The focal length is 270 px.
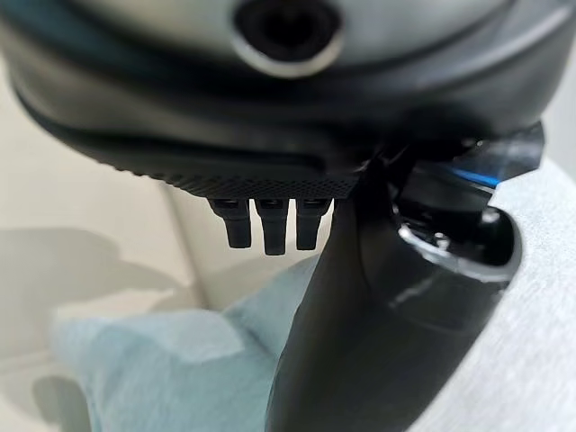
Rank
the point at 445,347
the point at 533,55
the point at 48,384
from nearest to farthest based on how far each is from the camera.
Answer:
the point at 533,55 < the point at 445,347 < the point at 48,384

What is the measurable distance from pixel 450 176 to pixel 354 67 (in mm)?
34

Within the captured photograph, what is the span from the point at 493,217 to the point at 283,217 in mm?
97

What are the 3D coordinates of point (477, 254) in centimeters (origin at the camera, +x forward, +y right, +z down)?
(6.5, 4.2, 0.7)

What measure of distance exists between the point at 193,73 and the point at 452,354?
8.9cm

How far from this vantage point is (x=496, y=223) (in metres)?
0.067

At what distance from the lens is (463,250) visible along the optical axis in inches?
2.59

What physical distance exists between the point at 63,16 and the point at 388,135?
0.061 meters

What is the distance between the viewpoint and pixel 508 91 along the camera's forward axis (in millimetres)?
54

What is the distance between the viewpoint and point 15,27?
0.137ft

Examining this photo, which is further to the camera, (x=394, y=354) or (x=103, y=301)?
(x=103, y=301)

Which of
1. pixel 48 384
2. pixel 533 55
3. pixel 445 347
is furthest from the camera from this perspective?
pixel 48 384

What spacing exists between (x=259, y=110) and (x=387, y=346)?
0.224 ft

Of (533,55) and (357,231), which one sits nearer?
(533,55)

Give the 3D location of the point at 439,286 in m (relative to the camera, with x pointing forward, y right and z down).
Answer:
(0.064, 0.033, 0.014)

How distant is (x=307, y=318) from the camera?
0.092 meters

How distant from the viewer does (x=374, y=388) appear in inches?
3.23

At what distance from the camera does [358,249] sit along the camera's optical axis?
0.074 metres

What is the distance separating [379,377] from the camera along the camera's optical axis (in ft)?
0.262

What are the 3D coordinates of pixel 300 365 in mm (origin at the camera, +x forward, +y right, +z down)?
(96, 0, 49)

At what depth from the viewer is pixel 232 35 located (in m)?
0.045

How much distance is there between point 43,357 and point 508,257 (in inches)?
9.77
